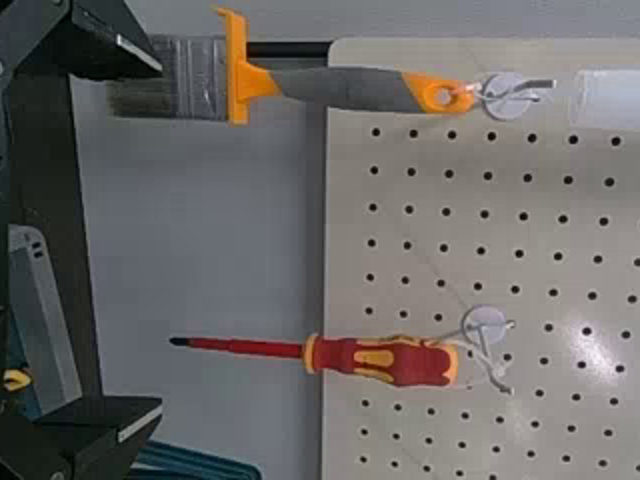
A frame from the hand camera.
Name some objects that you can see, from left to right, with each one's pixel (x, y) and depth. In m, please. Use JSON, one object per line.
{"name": "red tube", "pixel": [239, 347], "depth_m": 0.295}
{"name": "red screwdriver", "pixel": [397, 361], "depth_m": 0.268}
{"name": "white round hook", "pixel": [489, 323], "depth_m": 0.346}
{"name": "white round hook", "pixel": [499, 97], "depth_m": 0.304}

